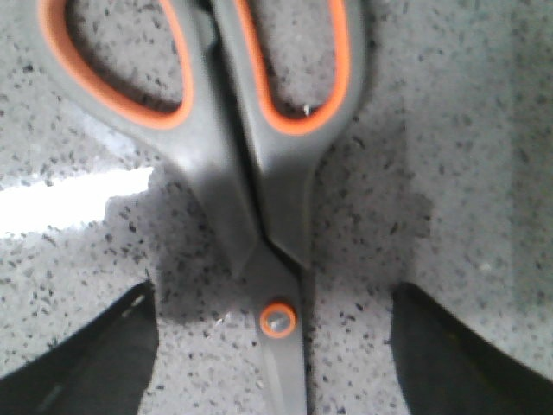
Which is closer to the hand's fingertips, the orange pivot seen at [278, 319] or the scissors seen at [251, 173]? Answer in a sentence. From the fingertips, the nearer of the orange pivot seen at [278, 319] and the scissors seen at [251, 173] is the orange pivot.
